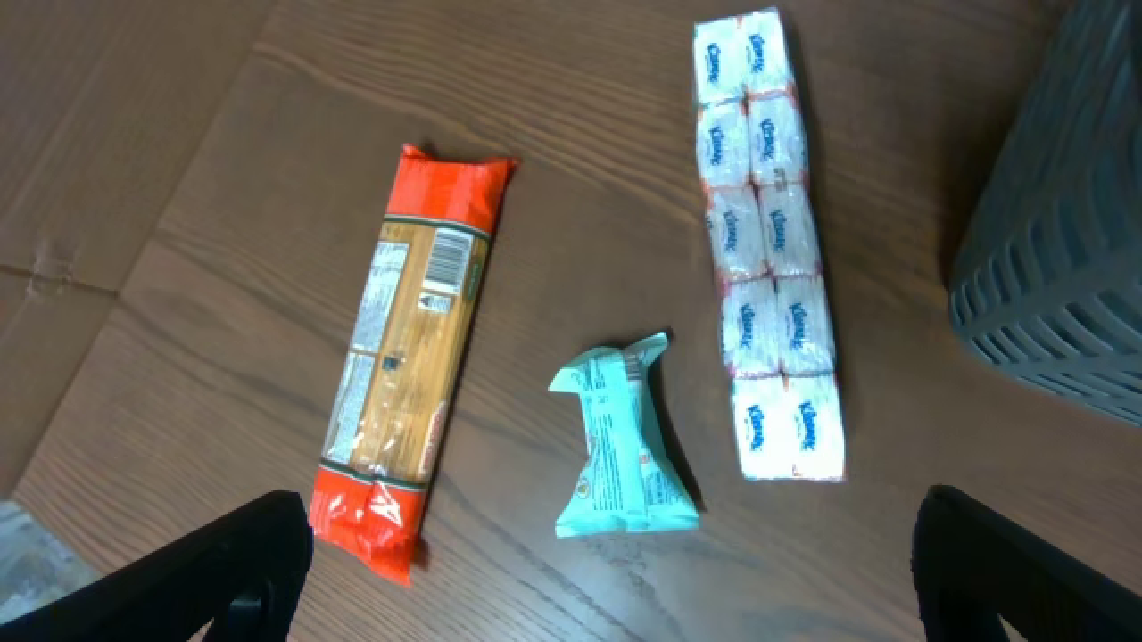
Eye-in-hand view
The object referred to as the orange pasta packet at column 425, row 270 is roughly 28 cm long.
Side to side, the width of the orange pasta packet at column 425, row 270 is about 8 cm.
Between the orange pasta packet at column 425, row 270 and the teal packet at column 628, row 498, the distance is 21 cm.
Comparing the orange pasta packet at column 425, row 270 and the teal packet at column 628, row 498, the smaller distance from the camera belongs to the teal packet.
